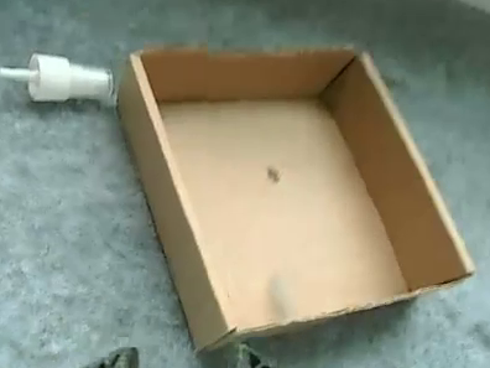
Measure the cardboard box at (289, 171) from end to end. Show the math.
Actual size: about 15.4 cm
Edge pixels: (251, 53), (337, 315)
Size in the image = sqrt((337 - 251)^2 + (315 - 53)^2) = 276 px
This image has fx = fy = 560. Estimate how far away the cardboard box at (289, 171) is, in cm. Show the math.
Depth = focal length * actual size / size in the image = 560 * 15.4 / 276 = 31.2 cm
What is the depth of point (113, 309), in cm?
26.8
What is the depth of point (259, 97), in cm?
35.2
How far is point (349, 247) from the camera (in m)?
0.330
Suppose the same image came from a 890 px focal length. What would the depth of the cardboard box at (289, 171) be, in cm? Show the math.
Depth = focal length * actual size / size in the image = 890 * 15.4 / 276 = 49.7 cm
